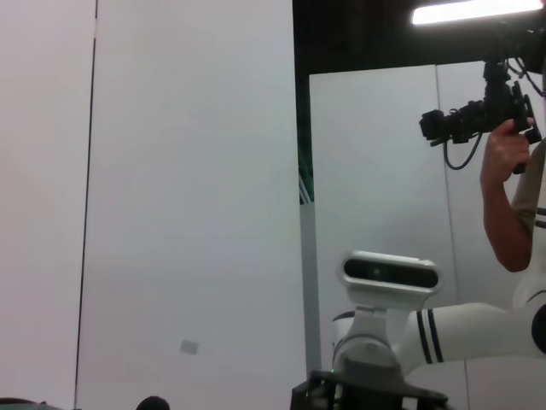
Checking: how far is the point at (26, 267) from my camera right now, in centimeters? About 80.1 cm from the camera.
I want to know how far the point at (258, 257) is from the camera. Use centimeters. Approximately 96.9 cm.
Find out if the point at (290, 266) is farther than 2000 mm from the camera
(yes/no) No.
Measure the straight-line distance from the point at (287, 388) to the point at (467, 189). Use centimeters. It's about 94.9 cm.
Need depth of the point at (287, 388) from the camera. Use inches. Roughly 36.4 in.
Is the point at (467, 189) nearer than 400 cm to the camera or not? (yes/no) Yes.
